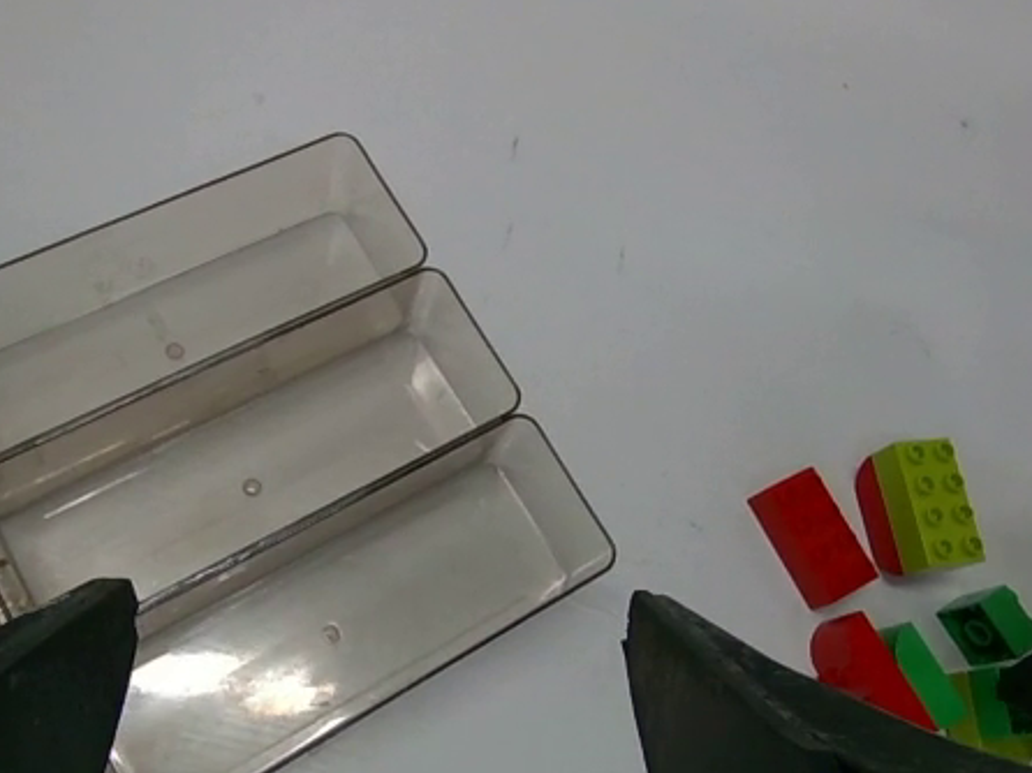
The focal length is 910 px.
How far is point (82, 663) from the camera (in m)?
0.128
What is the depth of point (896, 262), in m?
0.525
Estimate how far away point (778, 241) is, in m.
0.517
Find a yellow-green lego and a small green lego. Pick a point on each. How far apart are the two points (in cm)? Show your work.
Yellow-green lego: pixel (933, 521), depth ~ 43.1 cm
Small green lego: pixel (984, 623), depth ~ 43.9 cm
Difference across the image ~ 5.8 cm
Depth difference = 43.9 - 43.1 = 0.8 cm
Total distance = sqrt(difference across the image**2 + depth difference**2) = sqrt(5.8**2 + 0.8**2) = 5.9 cm
